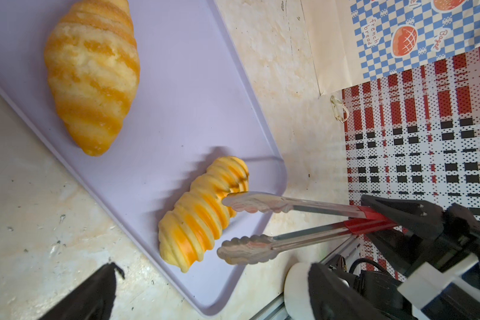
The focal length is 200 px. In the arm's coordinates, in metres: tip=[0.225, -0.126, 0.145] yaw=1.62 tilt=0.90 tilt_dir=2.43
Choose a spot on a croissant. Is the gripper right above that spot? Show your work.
Croissant: at (91, 54)
Spot straight below the gripper: (117, 232)
Error right in the picture ~ -0.042 m
Error up in the picture ~ 0.130 m
Picture right, in the arm's axes = (cos(yaw), sin(yaw)) = (cos(1.62), sin(1.62)) = (-0.049, 0.999)
Picture up, in the arm's axes = (-sin(yaw), cos(yaw)) = (-0.999, -0.049)
Move = error right * picture right + error up * picture up = -0.042 * (-0.049, 0.999) + 0.130 * (-0.999, -0.049) = (-0.128, -0.048) m
Goal = tip + move = (0.225, -0.126) + (-0.128, -0.048) = (0.097, -0.174) m
Distance to move = sqrt((-0.128)**2 + (-0.048)**2) = 0.137 m
Lined up (within 0.02 m)? 0.137 >= 0.02, so no
